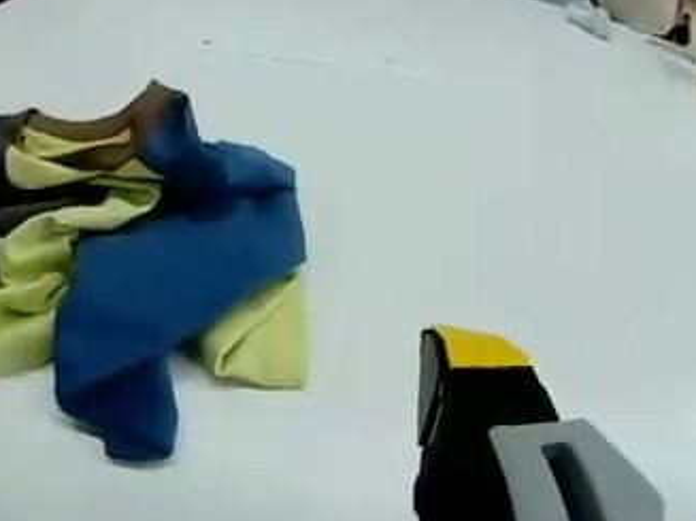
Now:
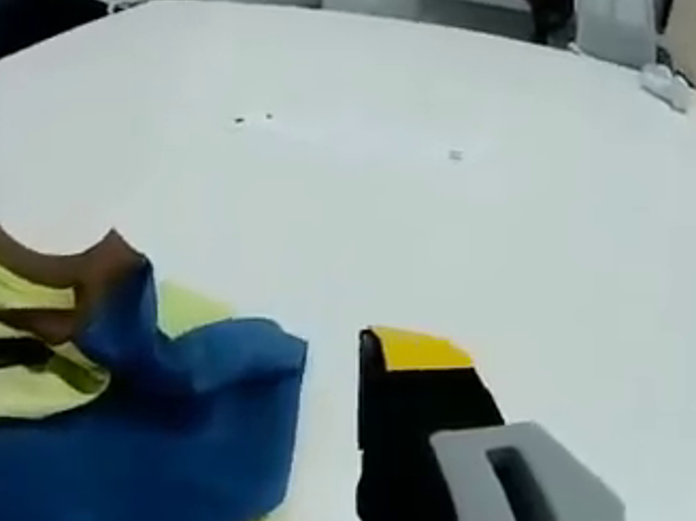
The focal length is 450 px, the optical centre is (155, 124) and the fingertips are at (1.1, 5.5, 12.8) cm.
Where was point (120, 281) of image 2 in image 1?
[165, 112]
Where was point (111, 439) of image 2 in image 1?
[170, 237]
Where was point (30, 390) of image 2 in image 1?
[99, 211]
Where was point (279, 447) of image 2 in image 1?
[293, 227]
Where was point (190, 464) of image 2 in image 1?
[234, 238]
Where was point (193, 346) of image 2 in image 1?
[224, 150]
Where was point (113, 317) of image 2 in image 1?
[165, 133]
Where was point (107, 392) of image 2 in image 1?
[160, 202]
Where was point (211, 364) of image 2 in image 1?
[238, 162]
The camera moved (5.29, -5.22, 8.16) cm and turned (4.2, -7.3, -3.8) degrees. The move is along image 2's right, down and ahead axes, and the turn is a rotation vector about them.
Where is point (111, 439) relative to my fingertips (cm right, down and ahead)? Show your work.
In image 1: (170, 237)
Lens distortion: too large to triangulate
Estimated depth ≈ 15.0 cm
Right of the camera ≈ -1.8 cm
Down from the camera ≈ 12.8 cm
Offset = (right, down, depth) - fingertips = (-1.8, 12.8, 15.0) - (1.1, 5.5, 12.8) = (-2.9, 7.3, 2.2) cm
Would closing now pinch that exact spot? no
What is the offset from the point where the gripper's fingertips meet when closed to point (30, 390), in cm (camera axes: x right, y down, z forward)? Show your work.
In image 1: (99, 211)
Lens distortion: too large to triangulate
Estimated depth ≈ 17.1 cm
Right of the camera ≈ -5.6 cm
Down from the camera ≈ 12.0 cm
Offset = (right, down, depth) - fingertips = (-5.6, 12.0, 17.1) - (1.1, 5.5, 12.8) = (-6.7, 6.5, 4.3) cm
Would closing now pinch that exact spot? no
